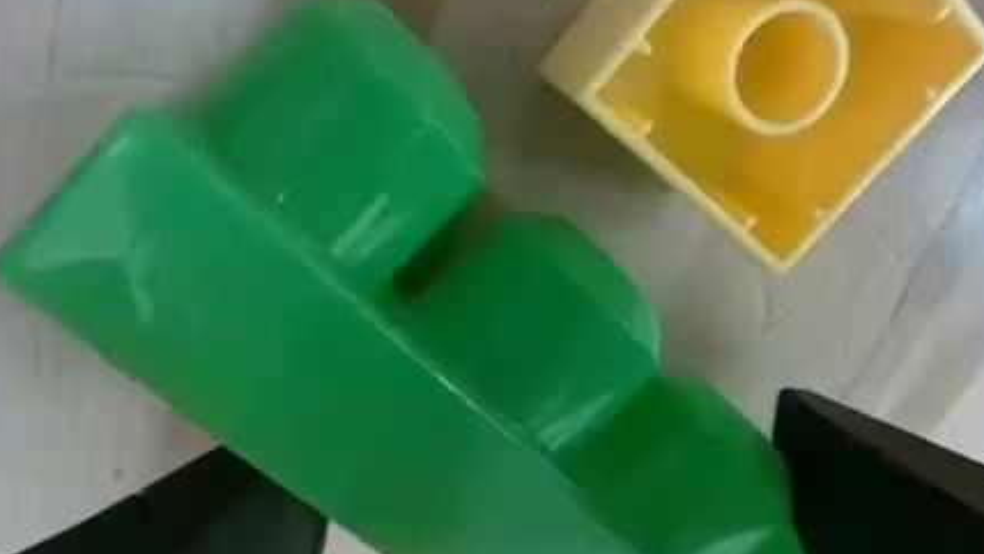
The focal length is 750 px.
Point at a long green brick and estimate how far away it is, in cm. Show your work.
Position in the image: (460, 451)
Edges: (370, 544), (592, 245)
Apparent size = √((592 − 370)² + (544 − 245)²) = 372 px
True size ≈ 3.7 cm
Depth = focal length × true size / apparent size = 750 × 3.7 / 372 = 7.5 cm
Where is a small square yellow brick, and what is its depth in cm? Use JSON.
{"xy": [773, 70], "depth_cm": 7.3}
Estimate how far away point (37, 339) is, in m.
0.09
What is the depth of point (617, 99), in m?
0.08
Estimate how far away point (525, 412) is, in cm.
7.6
